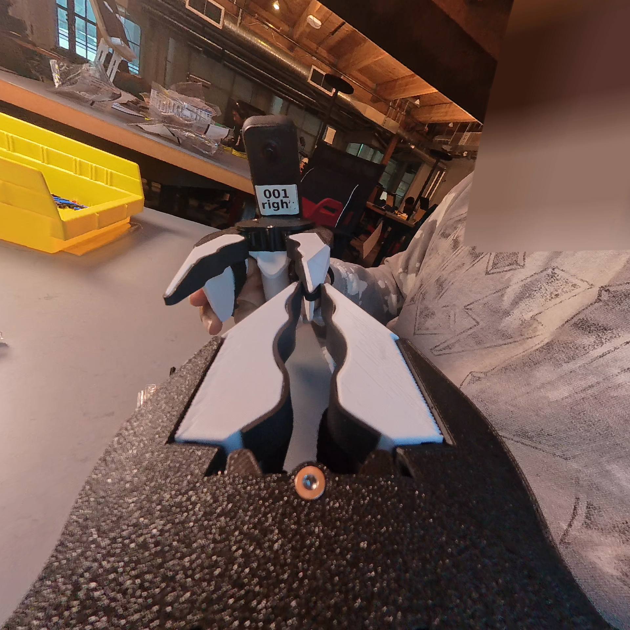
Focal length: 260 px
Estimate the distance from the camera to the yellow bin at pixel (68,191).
17.9in
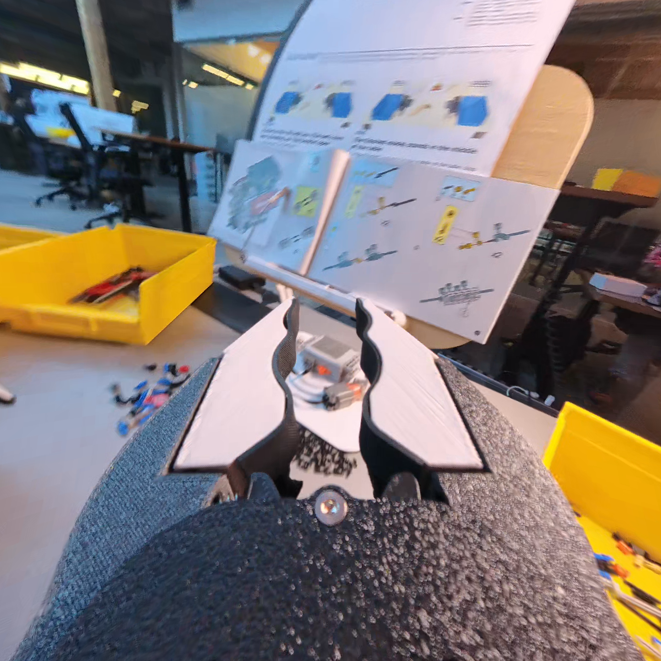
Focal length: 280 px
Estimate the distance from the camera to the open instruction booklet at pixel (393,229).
10.2in
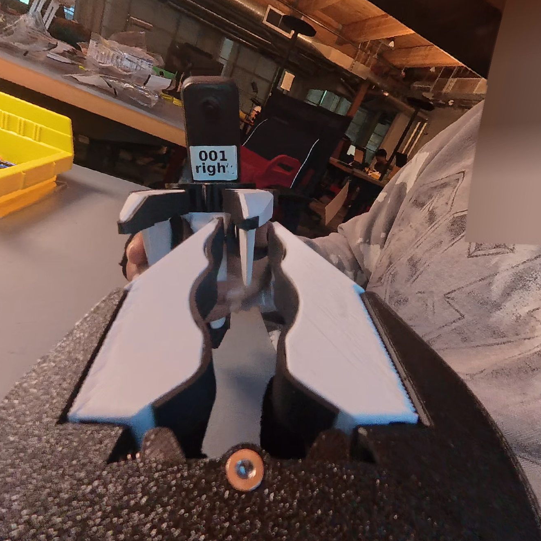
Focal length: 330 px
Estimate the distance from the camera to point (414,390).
2.8in
